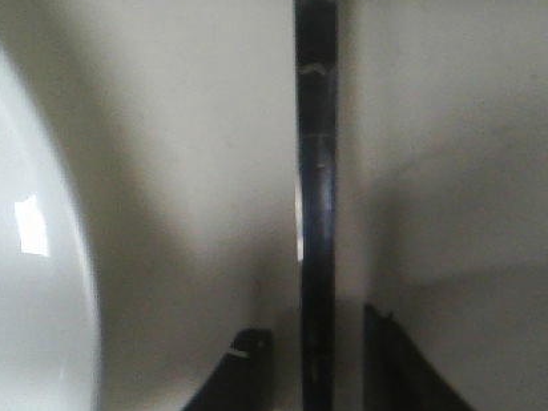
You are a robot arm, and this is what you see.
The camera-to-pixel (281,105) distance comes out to twelve centimetres.
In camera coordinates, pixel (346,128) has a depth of twelve centimetres.
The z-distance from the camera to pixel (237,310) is thirteen centimetres.
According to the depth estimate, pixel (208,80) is twelve centimetres from the camera.
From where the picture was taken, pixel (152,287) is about thirteen centimetres away.
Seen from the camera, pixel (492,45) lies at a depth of eleven centimetres.
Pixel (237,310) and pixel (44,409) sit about four centimetres from each other.
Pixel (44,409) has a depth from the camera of twelve centimetres.
